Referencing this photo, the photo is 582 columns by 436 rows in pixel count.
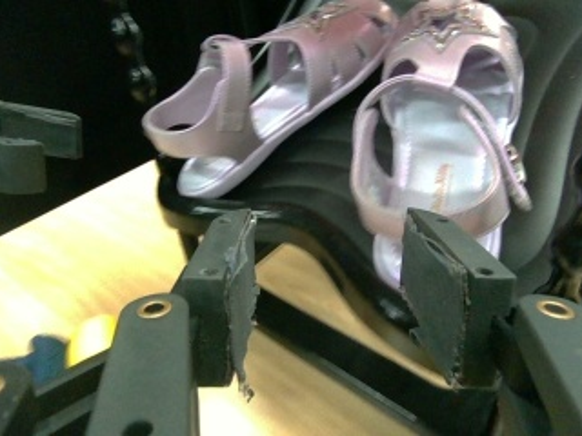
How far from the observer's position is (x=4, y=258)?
41.0cm

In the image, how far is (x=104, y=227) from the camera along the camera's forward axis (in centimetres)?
43.7

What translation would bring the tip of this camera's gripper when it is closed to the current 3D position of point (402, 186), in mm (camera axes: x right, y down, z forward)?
(43, -22, 76)

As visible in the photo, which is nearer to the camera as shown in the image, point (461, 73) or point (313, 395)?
point (461, 73)

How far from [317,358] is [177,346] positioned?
0.709 feet

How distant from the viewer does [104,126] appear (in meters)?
1.135

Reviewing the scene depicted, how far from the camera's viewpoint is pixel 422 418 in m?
0.220

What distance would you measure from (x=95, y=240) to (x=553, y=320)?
1.421ft

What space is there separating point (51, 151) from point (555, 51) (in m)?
0.283

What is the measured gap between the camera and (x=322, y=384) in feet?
0.840

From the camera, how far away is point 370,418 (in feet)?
0.770

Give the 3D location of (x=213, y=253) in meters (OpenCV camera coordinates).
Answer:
(-0.016, 0.007, 0.082)

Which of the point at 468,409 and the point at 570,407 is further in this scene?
the point at 468,409

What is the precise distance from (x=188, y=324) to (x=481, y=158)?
0.545 ft

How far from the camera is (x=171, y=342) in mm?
62

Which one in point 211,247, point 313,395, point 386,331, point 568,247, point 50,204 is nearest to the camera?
point 211,247

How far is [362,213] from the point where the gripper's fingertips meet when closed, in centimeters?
4.9

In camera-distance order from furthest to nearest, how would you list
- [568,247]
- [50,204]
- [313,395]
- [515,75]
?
[50,204] → [313,395] → [515,75] → [568,247]

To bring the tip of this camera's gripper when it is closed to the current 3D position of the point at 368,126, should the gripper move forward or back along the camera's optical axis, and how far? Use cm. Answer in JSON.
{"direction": "forward", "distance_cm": 5.9}

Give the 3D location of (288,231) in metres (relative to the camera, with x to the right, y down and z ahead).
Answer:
(-0.001, 0.007, 0.220)

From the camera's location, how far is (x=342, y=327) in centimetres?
29.1

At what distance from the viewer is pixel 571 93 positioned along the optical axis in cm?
20.0

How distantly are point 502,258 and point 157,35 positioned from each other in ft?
4.269

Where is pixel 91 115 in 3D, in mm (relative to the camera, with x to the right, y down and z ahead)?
(-555, -287, 1103)

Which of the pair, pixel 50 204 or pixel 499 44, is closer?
pixel 499 44

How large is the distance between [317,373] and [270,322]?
5.0cm

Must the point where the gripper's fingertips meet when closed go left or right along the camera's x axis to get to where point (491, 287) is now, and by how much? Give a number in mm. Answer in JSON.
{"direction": "right", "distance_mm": 26}
